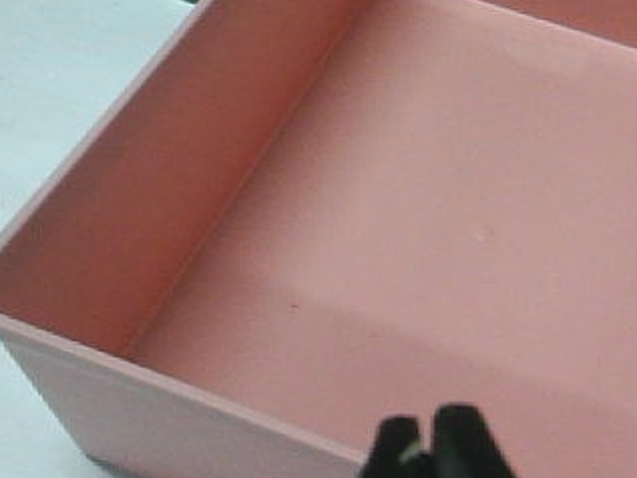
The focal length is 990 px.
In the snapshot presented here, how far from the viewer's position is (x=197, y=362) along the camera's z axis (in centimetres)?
38.5

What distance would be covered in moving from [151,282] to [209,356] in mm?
36

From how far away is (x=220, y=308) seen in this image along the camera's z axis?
398 millimetres

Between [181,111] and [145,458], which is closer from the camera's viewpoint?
[145,458]

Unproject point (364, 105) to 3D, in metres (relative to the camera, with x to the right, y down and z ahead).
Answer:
(0.022, -0.063, 0.467)

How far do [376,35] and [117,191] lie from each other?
19.9 cm

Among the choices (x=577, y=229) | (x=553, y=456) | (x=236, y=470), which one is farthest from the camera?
(x=577, y=229)

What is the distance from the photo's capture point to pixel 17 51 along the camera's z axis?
0.488 m

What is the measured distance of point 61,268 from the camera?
12.83 inches

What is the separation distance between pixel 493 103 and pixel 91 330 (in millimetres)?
219

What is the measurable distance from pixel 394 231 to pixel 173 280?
94 mm

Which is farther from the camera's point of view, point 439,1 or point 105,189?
point 439,1

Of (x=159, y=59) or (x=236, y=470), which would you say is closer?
(x=236, y=470)

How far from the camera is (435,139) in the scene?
0.454 meters

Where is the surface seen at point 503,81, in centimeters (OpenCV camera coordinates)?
(9.0, -7.7, 47.7)

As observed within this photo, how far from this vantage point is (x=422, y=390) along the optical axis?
377 millimetres

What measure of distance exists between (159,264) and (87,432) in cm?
7.5

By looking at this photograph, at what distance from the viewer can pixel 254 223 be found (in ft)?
1.389

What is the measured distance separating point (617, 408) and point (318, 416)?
11.5 cm

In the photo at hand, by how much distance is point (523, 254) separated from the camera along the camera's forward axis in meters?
0.416

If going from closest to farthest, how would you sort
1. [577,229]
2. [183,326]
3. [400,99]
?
[183,326] → [577,229] → [400,99]

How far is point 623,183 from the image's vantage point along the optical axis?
0.440m

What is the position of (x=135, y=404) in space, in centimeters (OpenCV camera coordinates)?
(-5.2, 4.7, 29.2)
